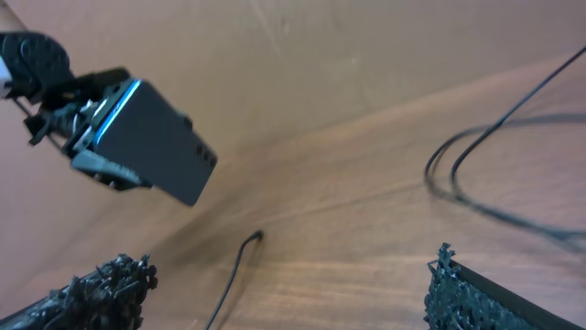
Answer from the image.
The spot at [282, 225] is at a depth of 0.434 m.
In this image, the depth of the spot at [219, 210] is roughly 0.576 m.
The direct distance between the spot at [387, 37] and the spot at [451, 145] works out to 0.244 m.
The estimated distance from the spot at [219, 210] to the spot at [514, 278] is 0.467 m.
Of the spot at [397, 242] and the spot at [451, 145], the more distant from the viewpoint is the spot at [451, 145].
The distance between the lens and the spot at [387, 37] is 0.530 m.
The distance between the lens and the spot at [211, 63] is 0.685 m.
The distance between the lens and the spot at [514, 278] is 0.230 m.
